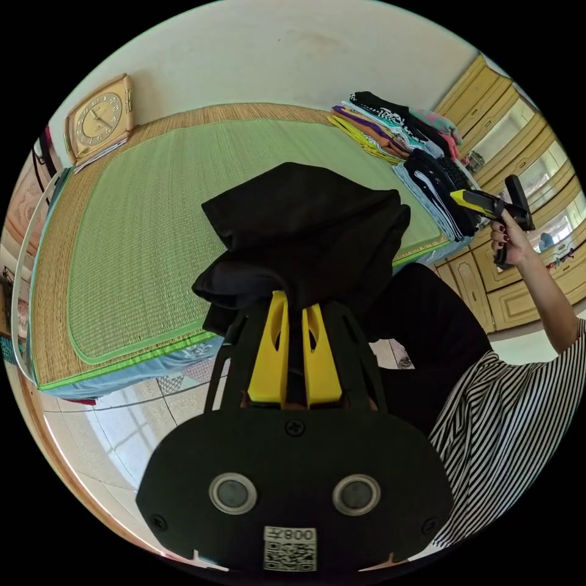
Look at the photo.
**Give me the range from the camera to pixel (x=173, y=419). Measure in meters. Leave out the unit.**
0.750

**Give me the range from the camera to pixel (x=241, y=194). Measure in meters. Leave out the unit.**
0.370

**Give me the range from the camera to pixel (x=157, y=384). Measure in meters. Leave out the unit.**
0.780

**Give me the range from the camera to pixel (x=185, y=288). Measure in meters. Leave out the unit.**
0.309

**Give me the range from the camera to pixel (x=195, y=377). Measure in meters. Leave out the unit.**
0.862

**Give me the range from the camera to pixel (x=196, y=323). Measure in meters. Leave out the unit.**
0.297

